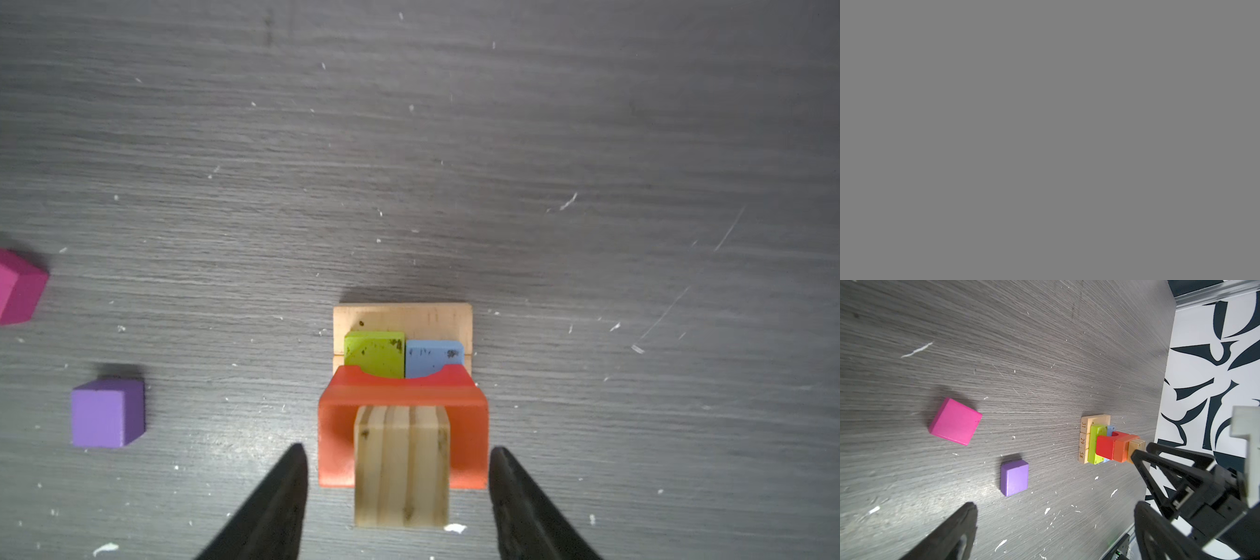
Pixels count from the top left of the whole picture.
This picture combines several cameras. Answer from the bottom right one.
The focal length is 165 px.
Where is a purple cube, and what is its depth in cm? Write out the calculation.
Position in the image: (1015, 477)
Edges: (1000, 477), (1028, 477)
Apparent size = 1028 - 1000 = 28 px
Physical size ≈ 3.2 cm
Depth = focal length × physical size / apparent size = 165 × 3.2 / 28 = 18.9 cm
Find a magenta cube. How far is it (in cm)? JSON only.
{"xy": [955, 421], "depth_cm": 13.5}
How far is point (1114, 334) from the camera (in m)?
0.32
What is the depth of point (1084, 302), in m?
0.25
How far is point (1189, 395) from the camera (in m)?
0.58
